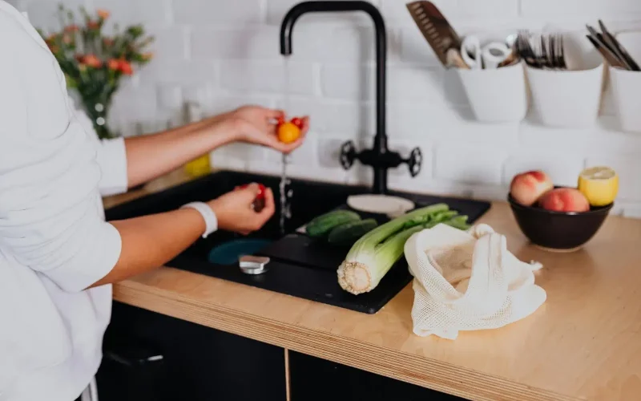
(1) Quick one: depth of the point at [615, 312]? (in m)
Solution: around 1.45 m
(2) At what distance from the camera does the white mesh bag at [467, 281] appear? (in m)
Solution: around 1.45 m
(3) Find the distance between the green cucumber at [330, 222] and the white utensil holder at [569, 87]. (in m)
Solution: around 0.47 m
